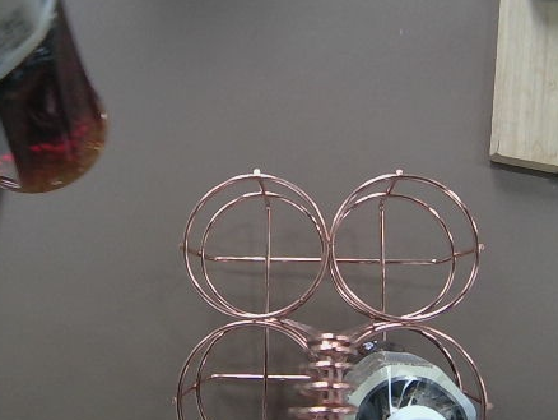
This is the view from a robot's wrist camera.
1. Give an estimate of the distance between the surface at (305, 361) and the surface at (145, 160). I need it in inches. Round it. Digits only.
8
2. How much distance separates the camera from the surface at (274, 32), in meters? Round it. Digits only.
0.54
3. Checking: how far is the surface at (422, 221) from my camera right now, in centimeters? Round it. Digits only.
50
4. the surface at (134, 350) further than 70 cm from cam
No
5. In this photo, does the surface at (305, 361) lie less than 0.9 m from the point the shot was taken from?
Yes
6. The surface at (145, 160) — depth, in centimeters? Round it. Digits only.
50
